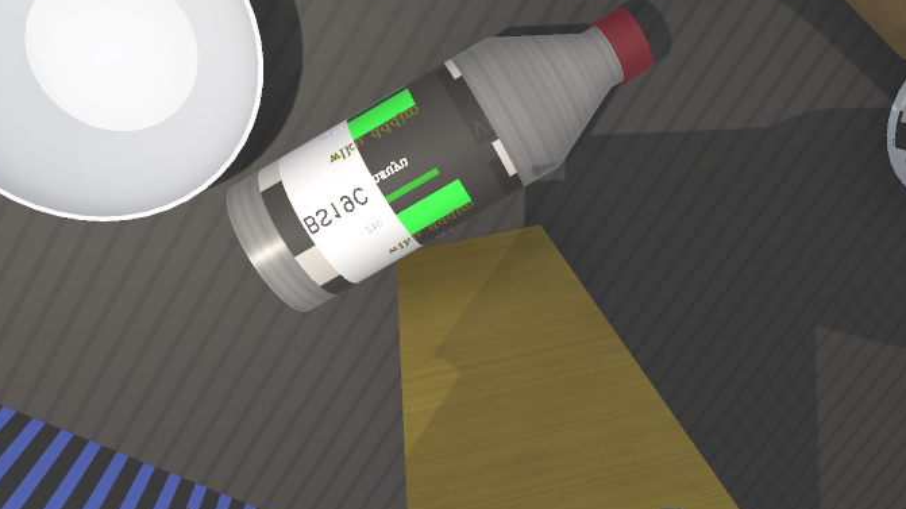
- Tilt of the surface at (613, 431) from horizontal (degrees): 90°
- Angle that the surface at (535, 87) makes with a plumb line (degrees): 58°
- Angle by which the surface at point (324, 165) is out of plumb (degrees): 43°
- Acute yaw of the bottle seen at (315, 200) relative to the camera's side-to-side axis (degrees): 30°
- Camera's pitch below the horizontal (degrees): 70°
